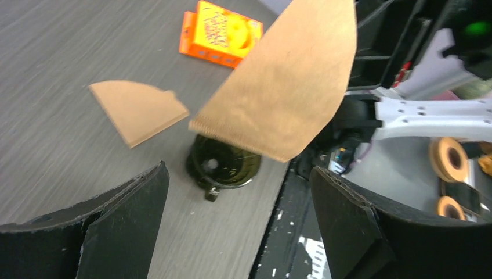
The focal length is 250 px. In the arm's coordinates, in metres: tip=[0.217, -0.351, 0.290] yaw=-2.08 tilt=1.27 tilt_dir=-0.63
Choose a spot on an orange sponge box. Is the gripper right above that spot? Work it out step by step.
Orange sponge box: pixel (221, 34)
Spot straight below the gripper: (173, 212)
Gap right in the picture ≈ 0.047 m
Gap up in the picture ≈ 0.324 m
Picture right, in the arm's axes = (cos(yaw), sin(yaw)) = (cos(-2.08), sin(-2.08)) = (-0.487, -0.873)
Picture up, in the arm's axes = (-sin(yaw), cos(yaw)) = (0.873, -0.487)
Move = gap right × picture right + gap up × picture up = 0.047 × (-0.487, -0.873) + 0.324 × (0.873, -0.487) = (0.260, -0.199) m
Goal = tip + move = (0.217, -0.351) + (0.260, -0.199) = (0.477, -0.550) m
Length of the move = √(0.260² + (-0.199)²) = 0.327 m
Lined up (within 0.02 m)? 0.327 ≥ 0.02, so no
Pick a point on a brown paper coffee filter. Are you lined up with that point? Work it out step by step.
Brown paper coffee filter: pixel (144, 108)
Spot straight below the gripper: (173, 212)
Gap right in the picture ≈ -0.066 m
Gap up in the picture ≈ 0.163 m
Picture right, in the arm's axes = (cos(yaw), sin(yaw)) = (cos(-2.08), sin(-2.08)) = (-0.487, -0.873)
Picture up, in the arm's axes = (-sin(yaw), cos(yaw)) = (0.873, -0.487)
Move = gap right × picture right + gap up × picture up = -0.066 × (-0.487, -0.873) + 0.163 × (0.873, -0.487) = (0.174, -0.022) m
Goal = tip + move = (0.217, -0.351) + (0.174, -0.022) = (0.391, -0.373) m
Length of the move = √(0.174² + (-0.022)²) = 0.175 m
Lined up (within 0.02 m)? 0.175 ≥ 0.02, so no
